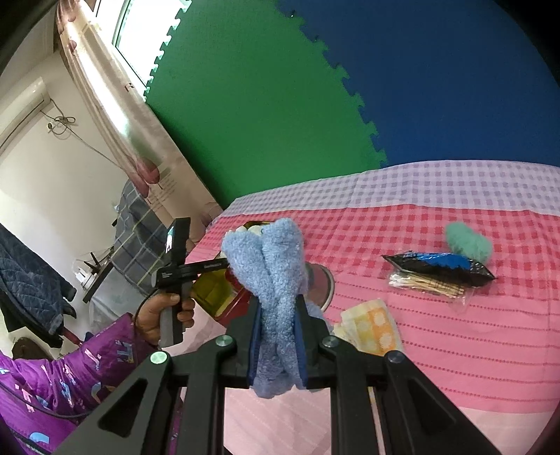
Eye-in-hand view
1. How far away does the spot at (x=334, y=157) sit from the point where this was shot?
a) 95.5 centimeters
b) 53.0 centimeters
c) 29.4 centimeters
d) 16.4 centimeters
b
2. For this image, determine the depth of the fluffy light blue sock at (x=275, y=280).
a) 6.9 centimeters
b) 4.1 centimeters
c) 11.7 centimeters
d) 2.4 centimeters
c
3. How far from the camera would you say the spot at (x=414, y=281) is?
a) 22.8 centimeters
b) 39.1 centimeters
a
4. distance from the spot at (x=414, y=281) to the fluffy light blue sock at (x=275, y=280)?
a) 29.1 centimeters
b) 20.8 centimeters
b
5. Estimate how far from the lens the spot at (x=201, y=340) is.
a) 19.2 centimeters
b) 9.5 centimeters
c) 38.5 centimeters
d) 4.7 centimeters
c
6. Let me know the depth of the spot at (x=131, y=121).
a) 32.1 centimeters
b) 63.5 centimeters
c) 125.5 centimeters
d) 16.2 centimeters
b
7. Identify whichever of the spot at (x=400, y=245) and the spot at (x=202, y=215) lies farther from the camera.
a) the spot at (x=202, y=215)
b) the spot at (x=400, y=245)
a
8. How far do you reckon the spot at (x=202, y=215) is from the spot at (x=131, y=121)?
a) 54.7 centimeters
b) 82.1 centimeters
a
